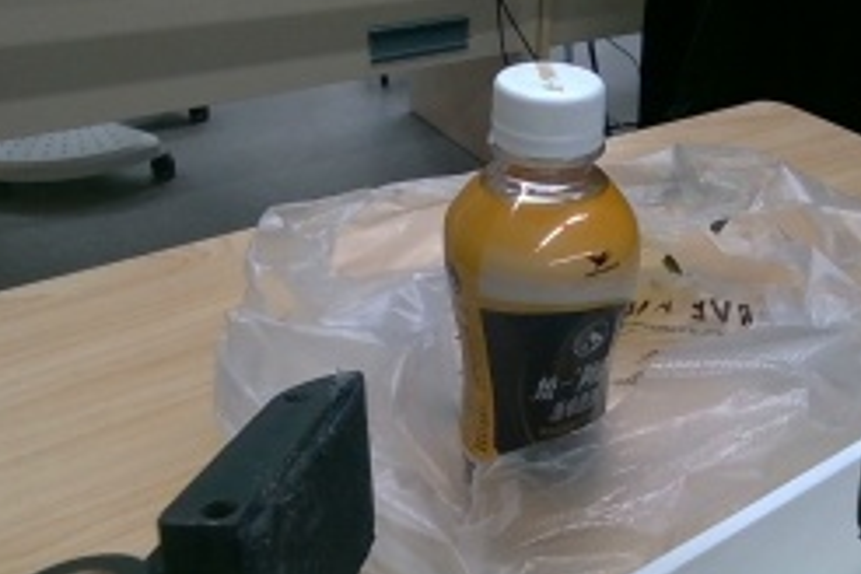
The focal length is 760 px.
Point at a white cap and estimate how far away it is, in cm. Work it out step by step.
Location: (547, 92)
Edges: (495, 112), (603, 112)
Span in pixels = 603 − 495 = 108 px
True span ≈ 2.8 cm
Distance = focal length × true span ÷ span in pixels = 760 × 2.8 ÷ 108 = 19.7 cm
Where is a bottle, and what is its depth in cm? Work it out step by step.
Location: (540, 222)
Edges: (450, 267), (638, 249)
Span in pixels = √((638 − 450)² + (267 − 249)²) = 189 px
True span ≈ 5.4 cm
Distance = focal length × true span ÷ span in pixels = 760 × 5.4 ÷ 189 = 21.7 cm
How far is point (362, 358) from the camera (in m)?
0.238
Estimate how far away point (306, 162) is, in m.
1.860
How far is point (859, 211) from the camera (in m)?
0.349
